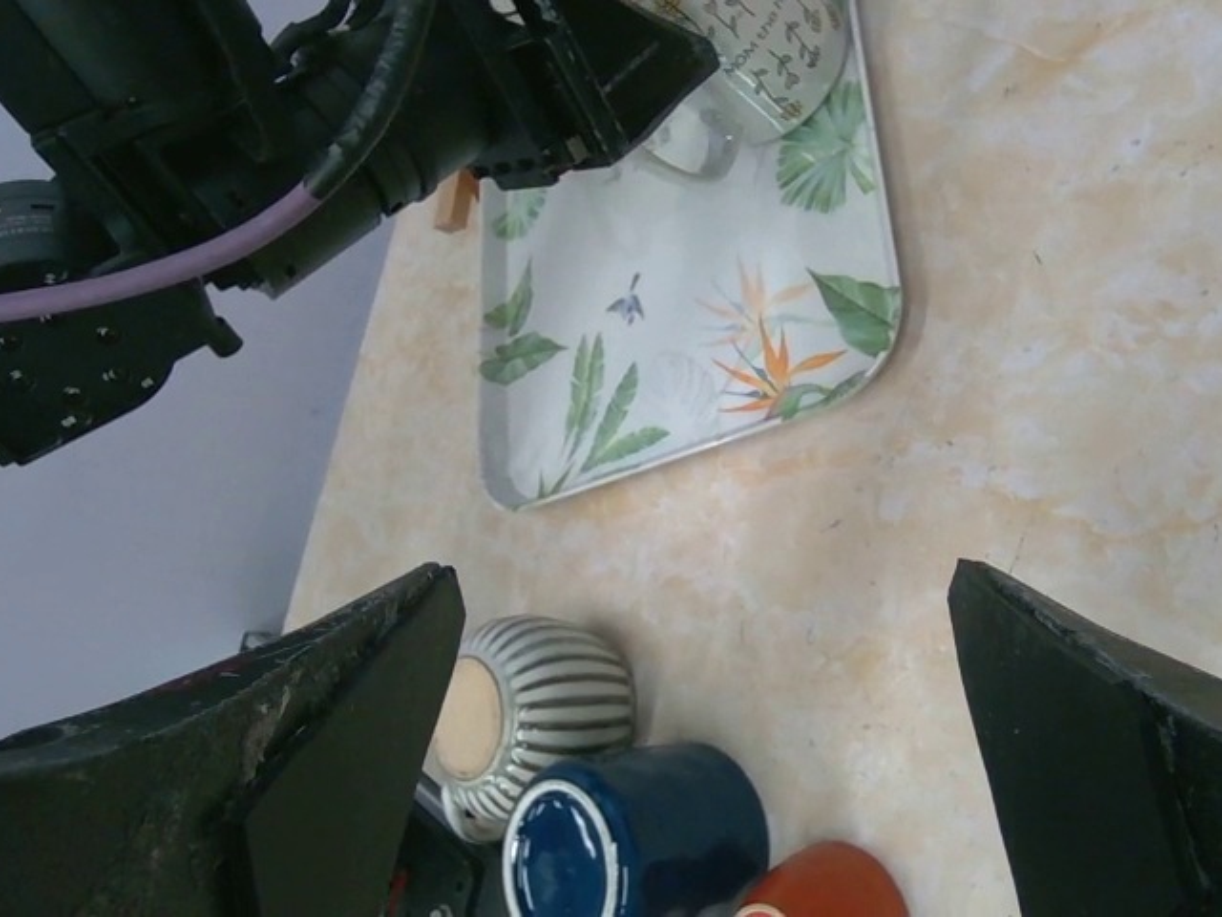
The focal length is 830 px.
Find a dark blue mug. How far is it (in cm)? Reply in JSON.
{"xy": [638, 835], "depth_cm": 32.0}
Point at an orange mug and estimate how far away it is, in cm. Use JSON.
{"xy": [841, 877], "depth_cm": 32.3}
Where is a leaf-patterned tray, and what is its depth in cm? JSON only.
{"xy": [694, 300], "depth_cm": 45.8}
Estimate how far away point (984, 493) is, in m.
0.338
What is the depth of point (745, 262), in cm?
44.0
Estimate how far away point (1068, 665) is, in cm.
10.0
